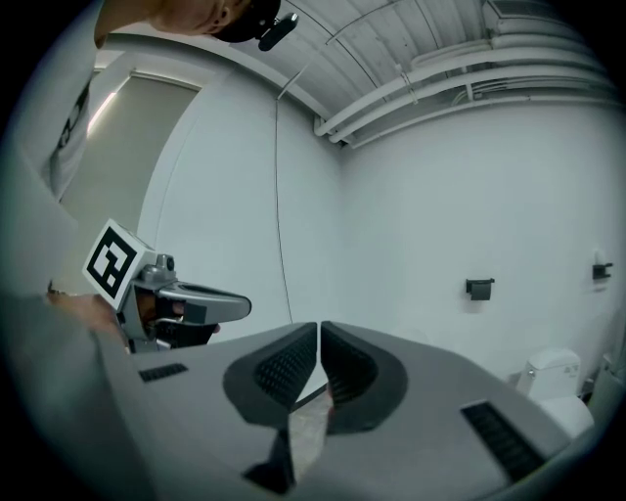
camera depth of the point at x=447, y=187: 33.2in
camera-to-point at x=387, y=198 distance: 46.6in
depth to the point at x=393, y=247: 44.1in
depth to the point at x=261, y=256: 33.2in
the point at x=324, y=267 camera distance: 47.8in
